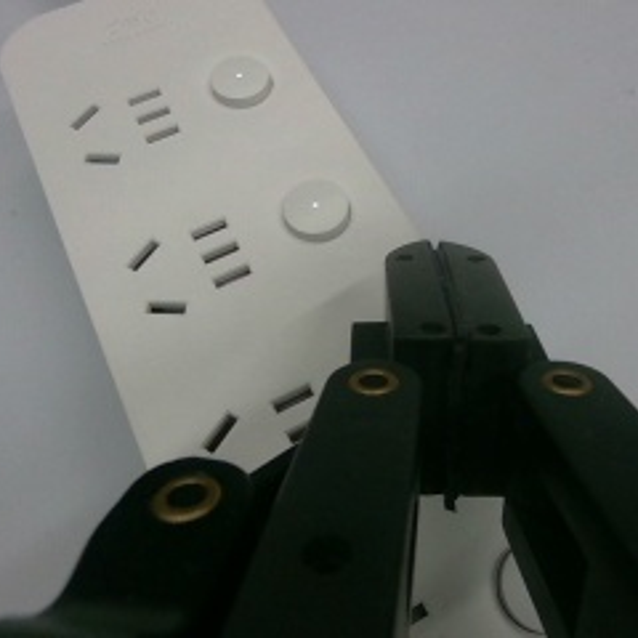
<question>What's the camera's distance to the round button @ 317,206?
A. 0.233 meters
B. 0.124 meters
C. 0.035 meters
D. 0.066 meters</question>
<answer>B</answer>
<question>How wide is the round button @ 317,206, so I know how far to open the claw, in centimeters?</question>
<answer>1.4 centimeters</answer>
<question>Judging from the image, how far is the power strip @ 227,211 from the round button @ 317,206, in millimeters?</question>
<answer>20 millimeters</answer>
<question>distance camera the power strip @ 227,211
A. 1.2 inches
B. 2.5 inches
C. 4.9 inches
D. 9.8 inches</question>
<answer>C</answer>
